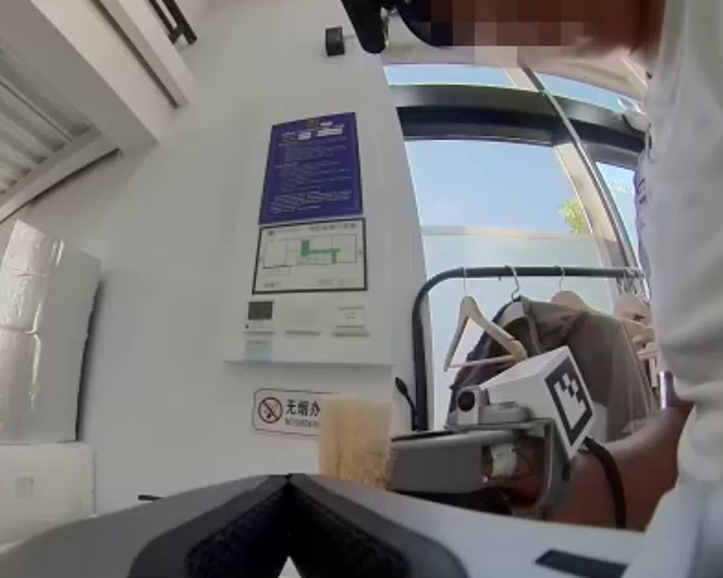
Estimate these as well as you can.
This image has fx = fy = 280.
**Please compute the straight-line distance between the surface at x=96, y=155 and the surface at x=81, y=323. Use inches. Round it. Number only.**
44

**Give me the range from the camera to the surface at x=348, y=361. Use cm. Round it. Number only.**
63

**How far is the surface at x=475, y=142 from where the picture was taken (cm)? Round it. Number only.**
144

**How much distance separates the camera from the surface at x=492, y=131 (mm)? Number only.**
1408

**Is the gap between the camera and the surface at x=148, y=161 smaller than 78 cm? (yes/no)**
no

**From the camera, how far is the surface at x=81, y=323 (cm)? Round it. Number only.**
64

